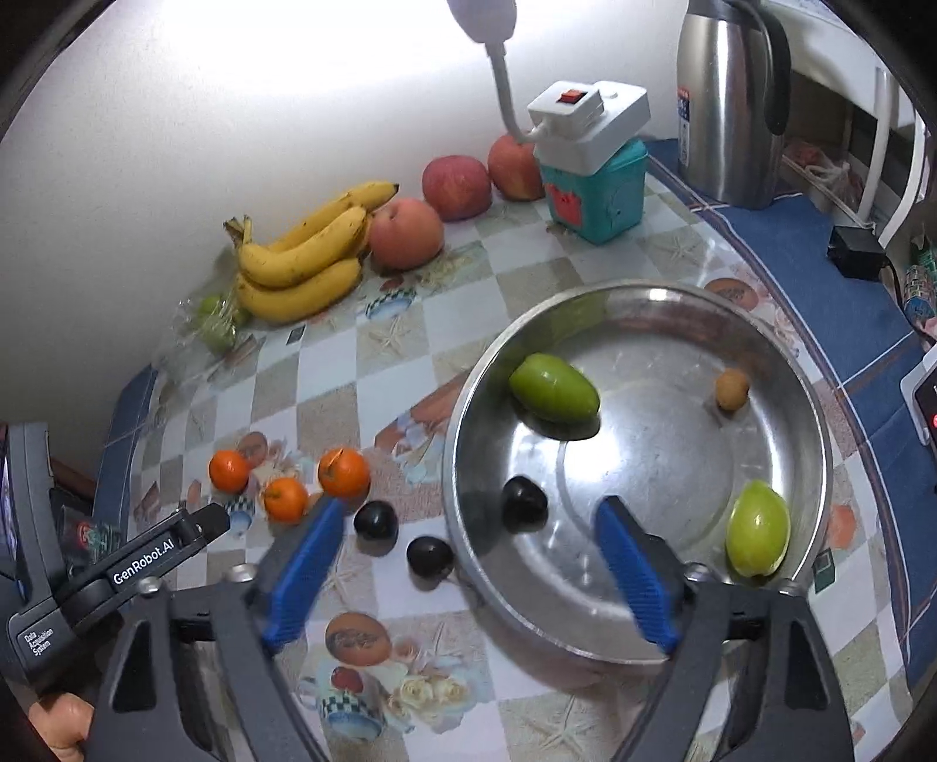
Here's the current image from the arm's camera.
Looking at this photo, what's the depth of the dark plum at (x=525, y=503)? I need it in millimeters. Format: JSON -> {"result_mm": 189}
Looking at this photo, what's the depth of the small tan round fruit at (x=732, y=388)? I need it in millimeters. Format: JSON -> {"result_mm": 179}
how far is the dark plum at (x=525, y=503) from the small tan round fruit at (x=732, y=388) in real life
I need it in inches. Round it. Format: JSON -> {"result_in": 6}
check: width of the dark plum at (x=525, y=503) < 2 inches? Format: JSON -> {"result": true}
